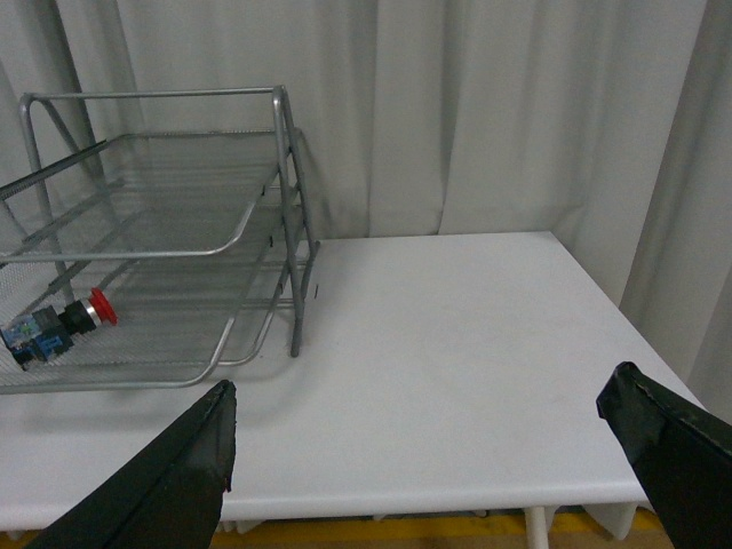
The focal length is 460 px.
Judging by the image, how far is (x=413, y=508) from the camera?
360mm

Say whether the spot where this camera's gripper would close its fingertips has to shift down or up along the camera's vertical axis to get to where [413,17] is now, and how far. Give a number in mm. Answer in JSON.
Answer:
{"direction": "up", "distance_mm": 353}

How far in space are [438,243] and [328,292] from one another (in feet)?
0.691

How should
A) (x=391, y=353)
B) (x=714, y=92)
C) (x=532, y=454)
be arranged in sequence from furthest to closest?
(x=714, y=92), (x=391, y=353), (x=532, y=454)

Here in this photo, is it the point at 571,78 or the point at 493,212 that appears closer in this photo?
the point at 571,78

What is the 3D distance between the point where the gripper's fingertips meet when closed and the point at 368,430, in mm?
339

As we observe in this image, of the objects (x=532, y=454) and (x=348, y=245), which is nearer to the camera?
(x=532, y=454)

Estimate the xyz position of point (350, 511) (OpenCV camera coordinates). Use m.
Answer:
(-0.013, 0.186, 0.362)

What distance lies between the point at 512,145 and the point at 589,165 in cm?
13.0

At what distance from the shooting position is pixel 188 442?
78mm

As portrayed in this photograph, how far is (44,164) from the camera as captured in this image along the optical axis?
64.4cm

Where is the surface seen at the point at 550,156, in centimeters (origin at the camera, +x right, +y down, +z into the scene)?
(27.3, -18.4, 67.2)

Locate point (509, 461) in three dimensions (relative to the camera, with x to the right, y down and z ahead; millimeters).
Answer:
(122, 155, 386)

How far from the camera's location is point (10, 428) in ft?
1.399

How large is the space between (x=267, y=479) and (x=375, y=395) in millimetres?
131

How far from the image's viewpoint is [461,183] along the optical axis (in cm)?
70.0

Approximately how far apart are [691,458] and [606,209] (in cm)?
71.5

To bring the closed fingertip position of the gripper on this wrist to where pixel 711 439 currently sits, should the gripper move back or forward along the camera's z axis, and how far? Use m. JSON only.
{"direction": "back", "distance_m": 0.027}

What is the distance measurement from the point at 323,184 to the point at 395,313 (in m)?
0.247

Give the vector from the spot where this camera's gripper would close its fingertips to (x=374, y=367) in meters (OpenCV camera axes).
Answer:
(0.001, 0.072, 0.389)

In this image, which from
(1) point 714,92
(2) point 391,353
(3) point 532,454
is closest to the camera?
(3) point 532,454

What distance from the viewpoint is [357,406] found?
1.453 feet

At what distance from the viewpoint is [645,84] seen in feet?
1.969

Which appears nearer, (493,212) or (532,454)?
(532,454)

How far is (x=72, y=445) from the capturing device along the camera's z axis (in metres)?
0.410

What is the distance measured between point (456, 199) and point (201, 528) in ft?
2.226

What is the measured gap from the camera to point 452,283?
626 mm
